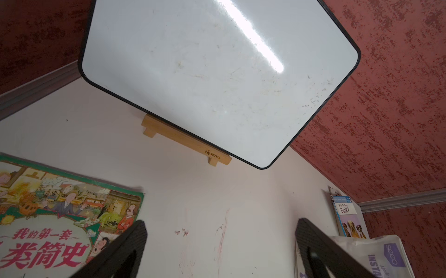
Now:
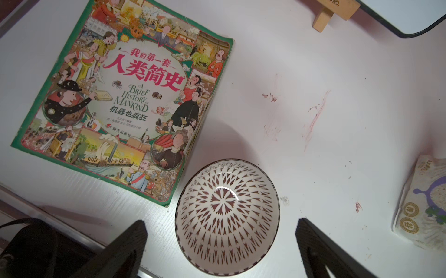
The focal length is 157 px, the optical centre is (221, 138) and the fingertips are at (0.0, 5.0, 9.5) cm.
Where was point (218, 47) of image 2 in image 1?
[130, 202]
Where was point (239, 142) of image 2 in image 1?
out of view
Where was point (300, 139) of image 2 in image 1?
[213, 264]
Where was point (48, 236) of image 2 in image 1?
out of view
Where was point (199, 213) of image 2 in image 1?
out of view
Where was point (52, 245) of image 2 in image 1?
out of view
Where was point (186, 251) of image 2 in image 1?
out of view
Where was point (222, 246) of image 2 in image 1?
out of view
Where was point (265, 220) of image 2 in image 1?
out of view
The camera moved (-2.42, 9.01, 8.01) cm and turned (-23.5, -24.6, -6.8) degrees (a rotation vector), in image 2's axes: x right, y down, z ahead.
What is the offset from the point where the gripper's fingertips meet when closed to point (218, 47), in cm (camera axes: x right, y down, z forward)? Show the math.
Match in image 1: (130, 202)
Lens distortion: small, but non-square pixels can throw off triangulation
Depth ~ 22.4 cm
Right of the camera ~ -0.4 cm
Down from the camera ~ -12.1 cm
Offset = (right, down, depth) - fingertips = (-0.4, -12.1, 22.4) - (0.0, 5.0, 9.5) = (-0.4, -17.1, 12.9) cm
Is that point where the fingertips would close? no
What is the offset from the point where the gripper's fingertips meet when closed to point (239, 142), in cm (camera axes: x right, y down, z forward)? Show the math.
Match in image 1: out of view, so can't triangulate
Depth ~ 23.4 cm
Right of the camera = (x - centre x) * depth / focal length = (239 - 221) * 23.4 / 157 = 2.7 cm
Down from the camera = (y - centre y) * depth / focal length = (142 - 138) * 23.4 / 157 = 0.6 cm
Offset = (right, down, depth) - fingertips = (2.7, 0.6, 23.4) - (0.0, 5.0, 9.5) = (2.7, -4.4, 13.9) cm
Is that point where the fingertips would close? no
